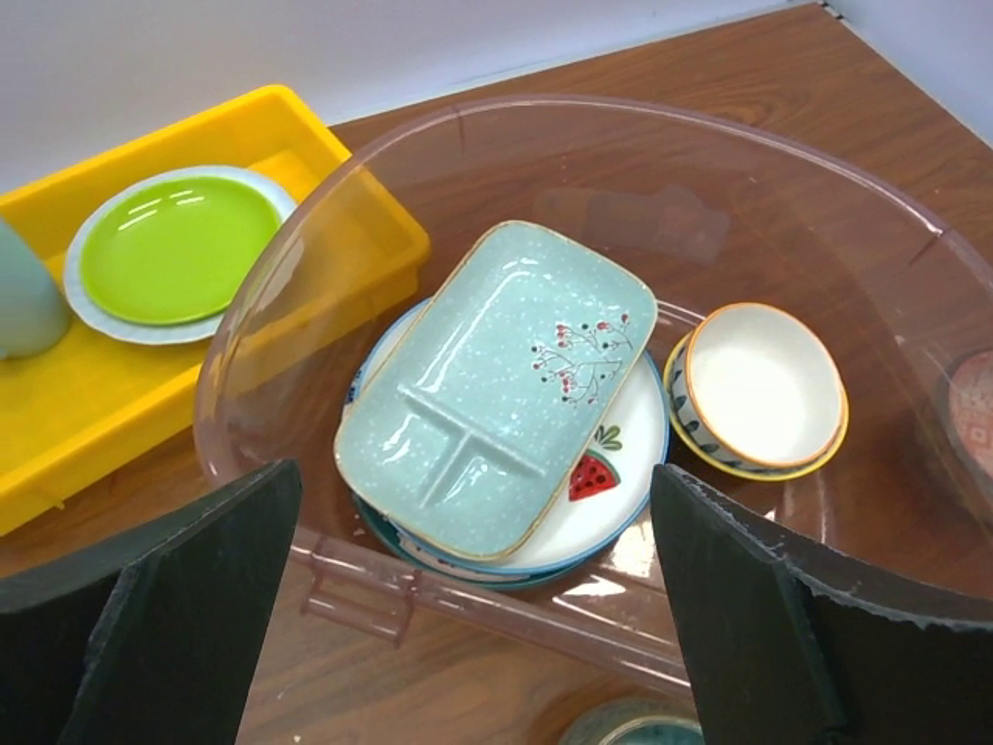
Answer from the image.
Q: How far off is the white plate located at column 577, row 528 from the hand's fingertips?
1: 37.4 cm
2: 23.8 cm
A: 2
Q: Please say if the lime-green plate located at column 171, row 249 is on the left or right of the tool.
1: left
2: right
A: 1
Q: Looking at the image, is the yellow tray located at column 87, row 404 situated on the gripper's left or right?
1: right
2: left
A: 2
Q: depth from camera for the yellow tray located at column 87, row 404
1: 89.9 cm
2: 22.2 cm
3: 44.6 cm
4: 181.0 cm
A: 3
